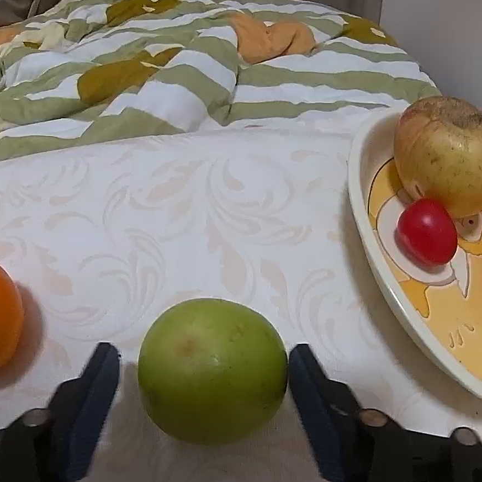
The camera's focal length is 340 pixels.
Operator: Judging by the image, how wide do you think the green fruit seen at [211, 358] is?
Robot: ~1.9 inches
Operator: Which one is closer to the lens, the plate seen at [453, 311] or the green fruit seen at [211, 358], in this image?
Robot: The green fruit
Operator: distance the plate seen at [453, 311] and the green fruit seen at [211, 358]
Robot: ~5.3 inches
